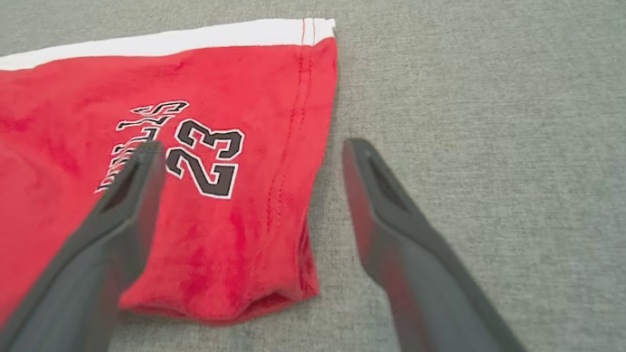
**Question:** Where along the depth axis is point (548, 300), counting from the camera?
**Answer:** approx. 16.2 cm

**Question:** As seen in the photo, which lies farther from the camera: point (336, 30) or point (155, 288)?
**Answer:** point (336, 30)

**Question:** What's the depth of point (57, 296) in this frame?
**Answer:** approx. 6.5 cm

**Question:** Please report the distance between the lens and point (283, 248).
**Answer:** approx. 15.2 cm

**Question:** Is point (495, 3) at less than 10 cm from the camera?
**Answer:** no

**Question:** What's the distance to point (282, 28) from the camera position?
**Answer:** approx. 23.8 cm

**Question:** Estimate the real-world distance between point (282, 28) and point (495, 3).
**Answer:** approx. 11.9 cm

